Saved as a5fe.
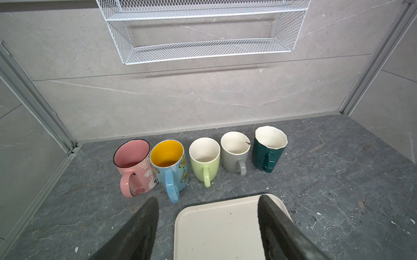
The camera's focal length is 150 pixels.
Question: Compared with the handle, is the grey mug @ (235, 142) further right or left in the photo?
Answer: right

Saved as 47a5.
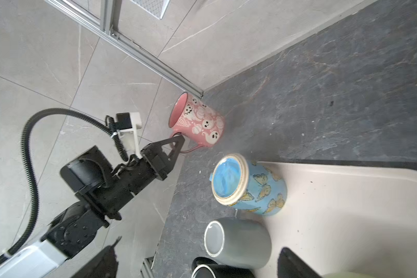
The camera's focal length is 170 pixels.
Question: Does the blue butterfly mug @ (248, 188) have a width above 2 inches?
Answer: yes

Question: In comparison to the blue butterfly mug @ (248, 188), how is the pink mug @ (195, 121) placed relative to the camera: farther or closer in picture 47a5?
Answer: farther

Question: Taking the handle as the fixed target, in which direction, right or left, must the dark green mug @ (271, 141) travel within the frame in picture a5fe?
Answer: left

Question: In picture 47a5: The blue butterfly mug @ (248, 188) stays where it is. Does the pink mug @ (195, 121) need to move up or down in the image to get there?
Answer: down

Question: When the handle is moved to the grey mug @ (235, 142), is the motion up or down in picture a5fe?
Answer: up

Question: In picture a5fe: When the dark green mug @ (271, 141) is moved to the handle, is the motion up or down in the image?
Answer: down

